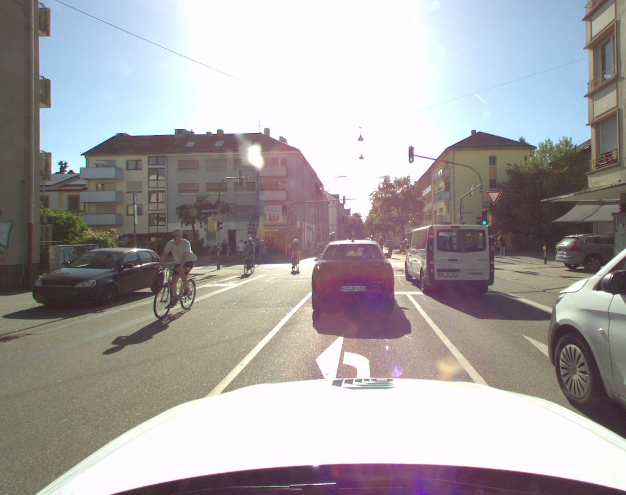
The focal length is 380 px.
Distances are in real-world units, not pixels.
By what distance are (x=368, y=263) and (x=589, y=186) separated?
33.0 ft

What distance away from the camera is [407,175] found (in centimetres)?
5433

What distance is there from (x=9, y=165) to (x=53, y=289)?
570 centimetres

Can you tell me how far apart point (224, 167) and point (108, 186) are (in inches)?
569

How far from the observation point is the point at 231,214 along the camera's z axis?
4245cm

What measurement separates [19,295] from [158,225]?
37.5 metres

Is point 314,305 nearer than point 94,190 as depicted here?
Yes

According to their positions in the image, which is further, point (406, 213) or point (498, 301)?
point (406, 213)

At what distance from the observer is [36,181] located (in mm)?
13892

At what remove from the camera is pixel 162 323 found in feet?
25.1

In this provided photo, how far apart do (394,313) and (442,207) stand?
144ft

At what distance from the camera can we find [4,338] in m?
7.34

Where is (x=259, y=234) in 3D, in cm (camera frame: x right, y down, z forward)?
(-551, -142, 4154)

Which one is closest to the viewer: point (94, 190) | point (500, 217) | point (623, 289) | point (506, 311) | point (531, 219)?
point (623, 289)

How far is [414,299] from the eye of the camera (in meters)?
9.20

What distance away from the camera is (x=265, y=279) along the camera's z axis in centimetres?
1551

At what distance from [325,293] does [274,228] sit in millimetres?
38783

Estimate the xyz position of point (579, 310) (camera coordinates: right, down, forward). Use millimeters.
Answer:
(2418, 561, 3145)

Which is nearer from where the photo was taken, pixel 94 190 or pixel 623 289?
pixel 623 289

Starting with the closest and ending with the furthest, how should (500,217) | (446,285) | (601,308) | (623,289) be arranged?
(623,289) → (601,308) → (446,285) → (500,217)

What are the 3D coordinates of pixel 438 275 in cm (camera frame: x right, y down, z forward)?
(341, 75, 971)

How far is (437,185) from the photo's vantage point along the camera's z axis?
51446 millimetres

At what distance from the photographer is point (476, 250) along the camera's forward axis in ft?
31.4
